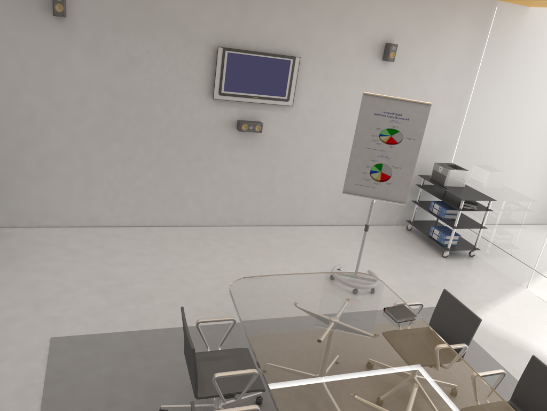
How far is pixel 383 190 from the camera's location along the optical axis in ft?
16.1

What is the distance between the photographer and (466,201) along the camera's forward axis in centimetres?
625

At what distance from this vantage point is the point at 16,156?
5.15 meters

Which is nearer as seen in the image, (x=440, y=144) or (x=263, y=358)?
(x=263, y=358)

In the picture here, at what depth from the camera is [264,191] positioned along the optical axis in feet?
20.6

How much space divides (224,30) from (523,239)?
14.5 feet

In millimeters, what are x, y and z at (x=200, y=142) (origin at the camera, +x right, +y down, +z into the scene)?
(-891, -761, 5745)

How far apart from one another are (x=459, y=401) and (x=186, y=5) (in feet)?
14.8

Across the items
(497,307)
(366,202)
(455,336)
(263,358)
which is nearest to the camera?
(263,358)

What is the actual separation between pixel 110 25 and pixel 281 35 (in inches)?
75.1

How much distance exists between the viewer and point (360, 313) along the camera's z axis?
345cm

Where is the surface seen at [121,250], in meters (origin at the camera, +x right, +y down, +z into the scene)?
(-1.69, 0.50, 5.28)

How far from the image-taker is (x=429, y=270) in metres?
5.93

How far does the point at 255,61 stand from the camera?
553 centimetres

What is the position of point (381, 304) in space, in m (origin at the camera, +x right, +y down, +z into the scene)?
(0.82, 0.75, 3.61)

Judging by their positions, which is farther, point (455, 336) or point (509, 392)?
point (509, 392)

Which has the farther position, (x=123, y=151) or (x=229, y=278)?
(x=123, y=151)

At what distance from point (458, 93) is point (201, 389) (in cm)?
554

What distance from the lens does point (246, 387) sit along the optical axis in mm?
2875

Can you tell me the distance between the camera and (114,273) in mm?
4828

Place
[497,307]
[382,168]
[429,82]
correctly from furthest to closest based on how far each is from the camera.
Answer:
[429,82]
[497,307]
[382,168]

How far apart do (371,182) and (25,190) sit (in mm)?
3815

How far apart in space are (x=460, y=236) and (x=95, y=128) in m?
5.07
